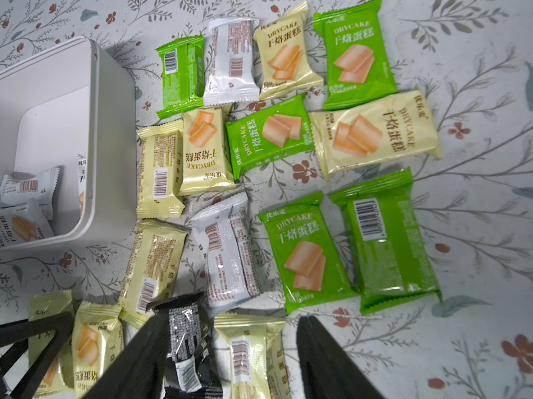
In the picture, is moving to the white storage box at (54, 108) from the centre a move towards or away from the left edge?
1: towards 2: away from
1: towards
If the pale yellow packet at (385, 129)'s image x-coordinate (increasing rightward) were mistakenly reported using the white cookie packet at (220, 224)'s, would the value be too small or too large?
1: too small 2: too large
1: too small
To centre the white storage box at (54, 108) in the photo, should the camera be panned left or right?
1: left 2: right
1: left
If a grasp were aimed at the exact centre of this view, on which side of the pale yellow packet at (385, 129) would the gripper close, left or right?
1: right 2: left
2: left
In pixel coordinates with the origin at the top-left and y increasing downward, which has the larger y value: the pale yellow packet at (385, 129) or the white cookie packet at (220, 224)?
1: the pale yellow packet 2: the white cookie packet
2: the white cookie packet
